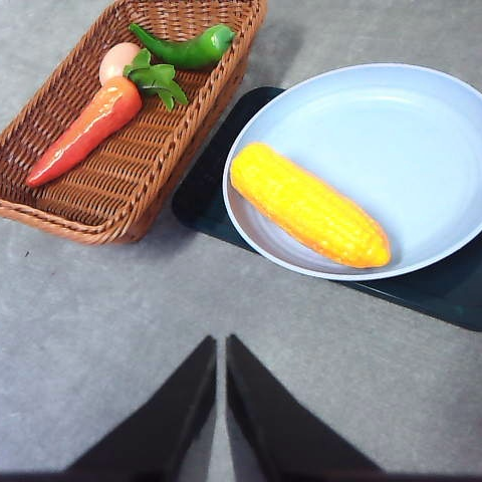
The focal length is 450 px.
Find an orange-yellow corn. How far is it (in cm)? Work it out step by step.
Position in the image: (298, 201)
Opposite edges: (234, 160), (388, 262)
Span in the image = √((388 - 234)² + (262 - 160)²) = 185 px
Real span ≈ 13.1 cm
Distance = focal length × real span / span in the image = 450 × 13.1 / 185 = 31.9 cm
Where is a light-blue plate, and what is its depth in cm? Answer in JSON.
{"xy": [406, 140], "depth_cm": 35.3}
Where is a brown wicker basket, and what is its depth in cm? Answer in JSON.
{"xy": [108, 200], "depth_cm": 41.1}
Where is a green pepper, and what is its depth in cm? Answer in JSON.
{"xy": [203, 50], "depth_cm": 41.6}
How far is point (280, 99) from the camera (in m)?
0.387
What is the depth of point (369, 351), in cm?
28.7
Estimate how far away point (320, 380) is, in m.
0.286
